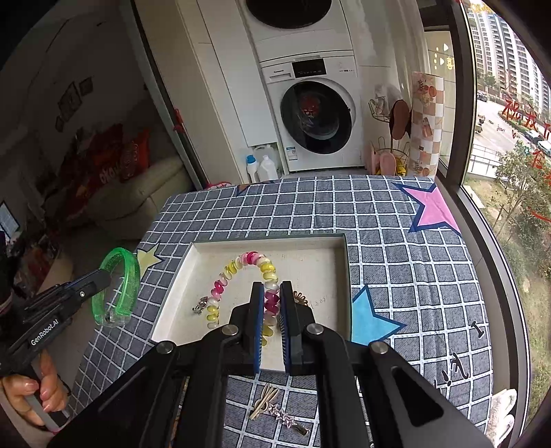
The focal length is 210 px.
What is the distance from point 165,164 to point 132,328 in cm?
117.8

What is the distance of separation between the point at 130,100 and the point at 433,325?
2.754 meters

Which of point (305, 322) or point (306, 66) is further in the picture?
point (306, 66)

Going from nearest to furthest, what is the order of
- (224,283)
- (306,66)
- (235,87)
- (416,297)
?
1. (224,283)
2. (416,297)
3. (306,66)
4. (235,87)

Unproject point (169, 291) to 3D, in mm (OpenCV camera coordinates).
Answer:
(-174, 98, 332)

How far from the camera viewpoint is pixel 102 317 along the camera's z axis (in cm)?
13.7

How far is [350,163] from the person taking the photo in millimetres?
1394

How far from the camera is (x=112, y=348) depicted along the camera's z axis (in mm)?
297

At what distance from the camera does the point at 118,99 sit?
158.3 cm

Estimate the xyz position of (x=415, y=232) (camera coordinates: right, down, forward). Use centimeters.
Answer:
(26.5, -0.6, 32.0)

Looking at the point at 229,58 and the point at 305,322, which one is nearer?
the point at 305,322

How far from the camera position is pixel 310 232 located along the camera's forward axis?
388 millimetres

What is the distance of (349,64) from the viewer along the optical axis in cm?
89.6

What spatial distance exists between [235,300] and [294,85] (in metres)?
1.256

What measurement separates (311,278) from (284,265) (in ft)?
0.173

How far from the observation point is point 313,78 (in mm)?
1012

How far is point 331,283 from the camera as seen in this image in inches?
11.88

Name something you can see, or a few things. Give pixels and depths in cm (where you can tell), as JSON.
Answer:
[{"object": "tray", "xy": [310, 269], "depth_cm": 32.9}, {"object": "bangle", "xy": [118, 286]}, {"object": "silver star hair clip", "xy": [281, 415], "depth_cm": 18.5}]
